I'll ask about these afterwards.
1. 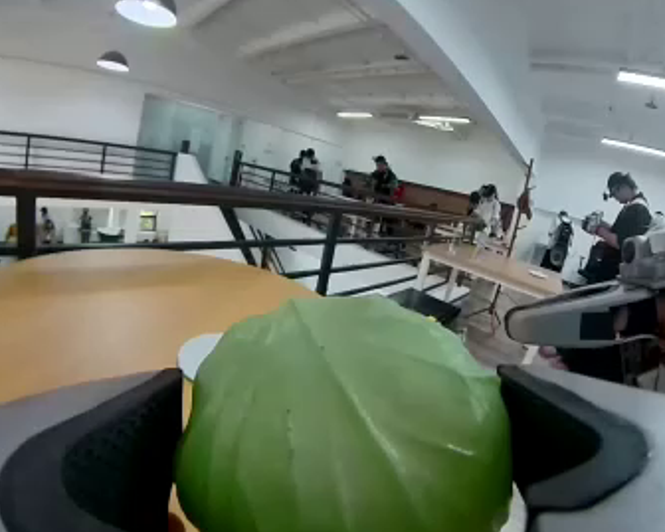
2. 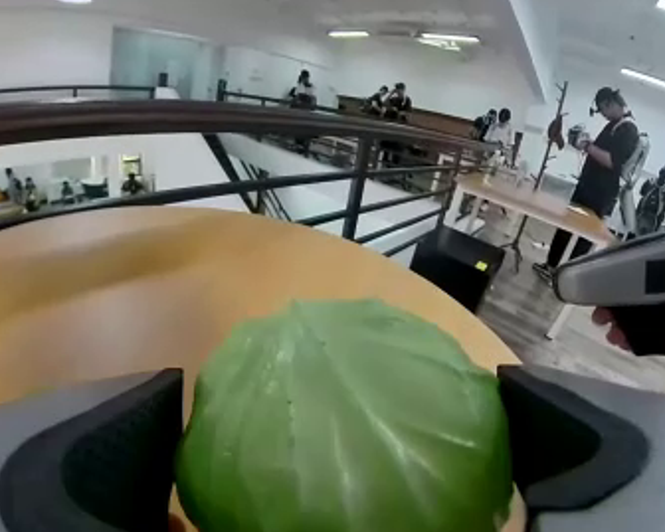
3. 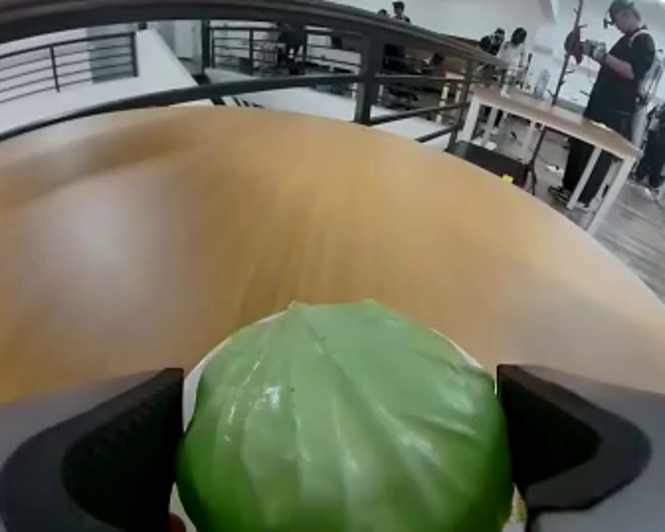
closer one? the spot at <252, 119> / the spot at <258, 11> the spot at <252, 119>
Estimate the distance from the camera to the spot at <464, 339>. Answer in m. 0.17 meters
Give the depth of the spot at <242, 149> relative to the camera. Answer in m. 0.34 meters
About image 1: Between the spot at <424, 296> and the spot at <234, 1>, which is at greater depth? the spot at <234, 1>
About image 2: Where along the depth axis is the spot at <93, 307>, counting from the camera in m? 0.35 meters
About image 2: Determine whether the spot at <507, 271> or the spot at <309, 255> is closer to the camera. the spot at <309, 255>
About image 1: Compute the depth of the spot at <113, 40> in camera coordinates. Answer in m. 3.91 meters
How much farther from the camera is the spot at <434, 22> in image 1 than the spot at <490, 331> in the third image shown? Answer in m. 1.36 meters
